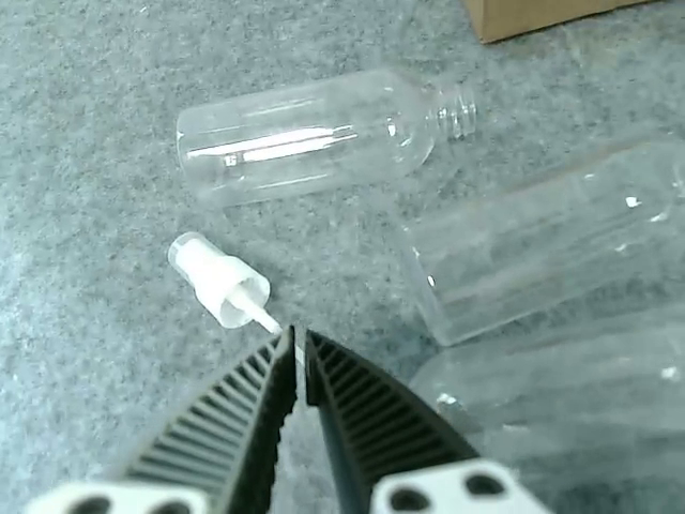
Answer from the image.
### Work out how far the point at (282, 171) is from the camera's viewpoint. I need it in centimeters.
The camera is 20.2 cm from the point at (282, 171).

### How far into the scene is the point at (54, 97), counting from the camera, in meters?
Maybe 0.277 m.

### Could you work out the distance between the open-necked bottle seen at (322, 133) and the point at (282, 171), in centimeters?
Close to 2.4 cm.

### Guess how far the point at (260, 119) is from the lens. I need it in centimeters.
Looks like 21.9 cm.

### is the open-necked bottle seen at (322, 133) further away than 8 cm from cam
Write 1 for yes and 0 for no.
1

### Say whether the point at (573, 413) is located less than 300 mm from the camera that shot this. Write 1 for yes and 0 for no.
1

